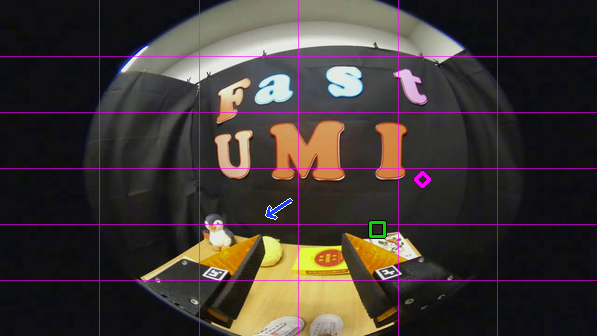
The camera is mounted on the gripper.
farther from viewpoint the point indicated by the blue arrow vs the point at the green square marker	The point indicated by the blue arrow.
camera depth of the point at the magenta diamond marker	601 millimeters.
